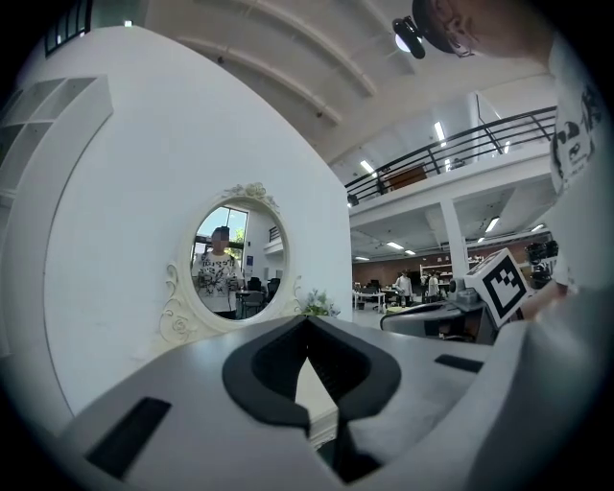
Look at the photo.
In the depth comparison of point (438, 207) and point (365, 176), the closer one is point (438, 207).
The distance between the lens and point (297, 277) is 0.80 m.
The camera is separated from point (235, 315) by 0.59 m.
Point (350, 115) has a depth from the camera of 3.38 m.
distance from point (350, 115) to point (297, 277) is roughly 5.06 m
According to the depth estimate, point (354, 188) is 3.55 m from the camera.
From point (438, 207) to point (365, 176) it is 1.91 m.
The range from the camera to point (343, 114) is 3.49 m.
